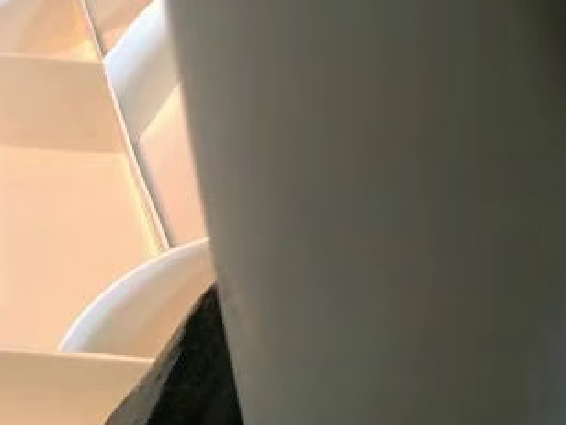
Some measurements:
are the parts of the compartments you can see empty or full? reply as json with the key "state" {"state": "empty"}
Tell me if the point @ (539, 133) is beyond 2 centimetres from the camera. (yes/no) yes
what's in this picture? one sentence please a big smooth grey surface blocks most of the right side, with pale peach divided compartments with some curved walls on the left and a dark piece poking in at the bottom.
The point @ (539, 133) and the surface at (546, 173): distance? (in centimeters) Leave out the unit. 0.3
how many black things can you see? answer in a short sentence there's one black thing.
